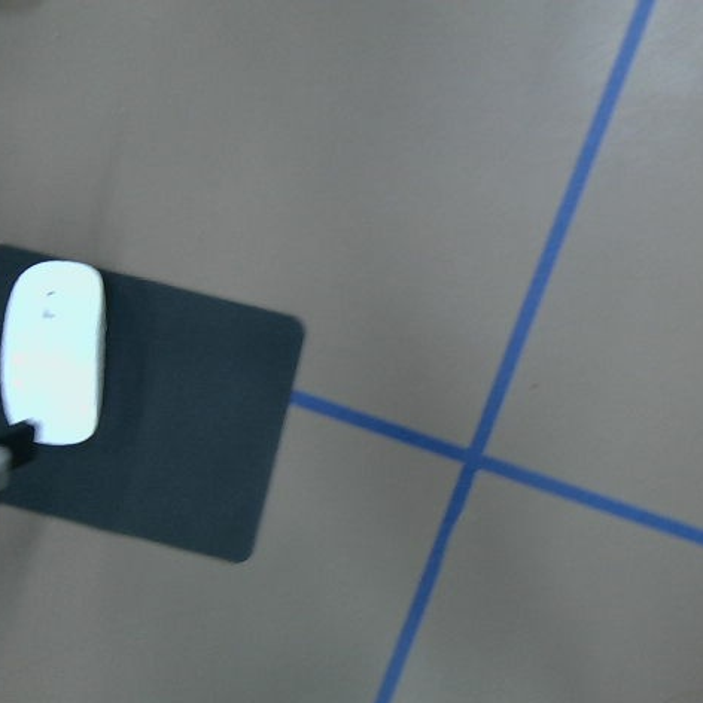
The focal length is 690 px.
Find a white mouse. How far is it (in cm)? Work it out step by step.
Pixel: (54, 320)
Endpoints: (48, 444), (56, 261)
Size in the image = √((56 - 48)² + (444 - 261)²) = 183 px
Real size ≈ 10.9 cm
Distance from the camera = focal length · real size / size in the image = 690 · 10.9 / 183 = 41.1 cm
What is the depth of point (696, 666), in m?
0.433
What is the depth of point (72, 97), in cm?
41.7
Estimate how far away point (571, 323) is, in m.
0.425
